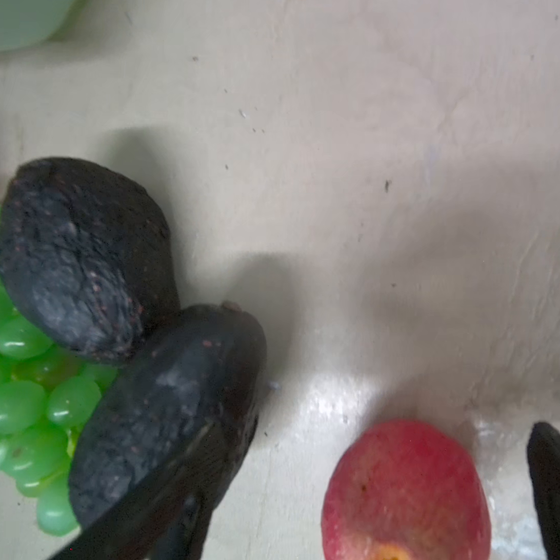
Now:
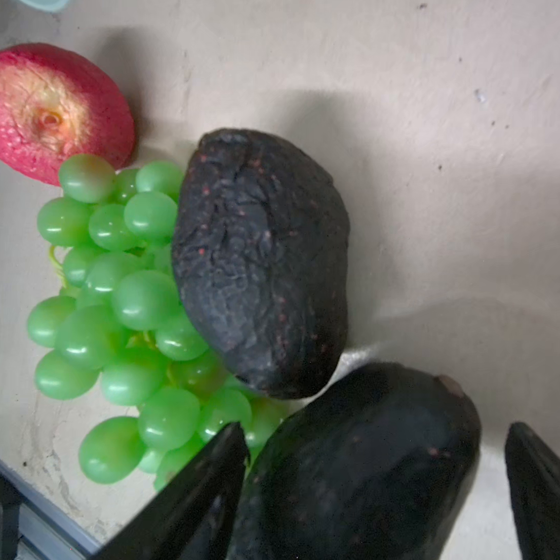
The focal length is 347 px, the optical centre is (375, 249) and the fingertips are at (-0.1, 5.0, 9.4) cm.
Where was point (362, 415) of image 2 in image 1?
[161, 338]
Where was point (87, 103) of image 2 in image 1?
out of view
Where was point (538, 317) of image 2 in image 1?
[307, 256]
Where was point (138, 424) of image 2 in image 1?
out of view
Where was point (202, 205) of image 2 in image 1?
[15, 214]
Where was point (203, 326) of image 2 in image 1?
[30, 311]
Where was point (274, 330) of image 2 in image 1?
[91, 299]
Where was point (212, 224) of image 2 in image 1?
[24, 227]
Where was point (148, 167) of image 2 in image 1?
out of view
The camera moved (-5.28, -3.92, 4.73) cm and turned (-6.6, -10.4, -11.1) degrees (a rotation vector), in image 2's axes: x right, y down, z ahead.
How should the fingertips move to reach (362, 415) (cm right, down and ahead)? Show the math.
Same point in image 1: (161, 338)
Lens distortion: small
Without the rotation = (161, 338) rotated by (6.6, 10.4, 11.1) degrees = (234, 258)
Shift in y = 258 - 415 = -157 px
Pixels from centre = 258 - 249 = 9 px
Depth = (focal length * move down - pixels from centre * move ahead) / shift = (347 * (-3.92) - 9 * 4.73) / (-157) = (-1360.24 - 42.57) / (-157) = -1402.81 / (-157) = 8.9 cm
Right of the camera: about -0.3 cm
Down from the camera: about 4.0 cm
Offset = (right, down, depth) - fingertips = (-0.3, 4.0, 8.9) - (-0.1, 5.0, 9.4) = (-0.2, -1.0, -0.5) cm
Between the fingers? maybe
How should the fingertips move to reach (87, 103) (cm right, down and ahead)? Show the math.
Same point in image 1: out of view, so can't triangulate
Depth: about 14.7 cm
Right of the camera: about -12.2 cm
Down from the camera: about -5.8 cm
Offset = (right, down, depth) - fingertips = (-12.2, -5.8, 14.7) - (-0.1, 5.0, 9.4) = (-12.1, -10.8, 5.3) cm
Between the fingers? no
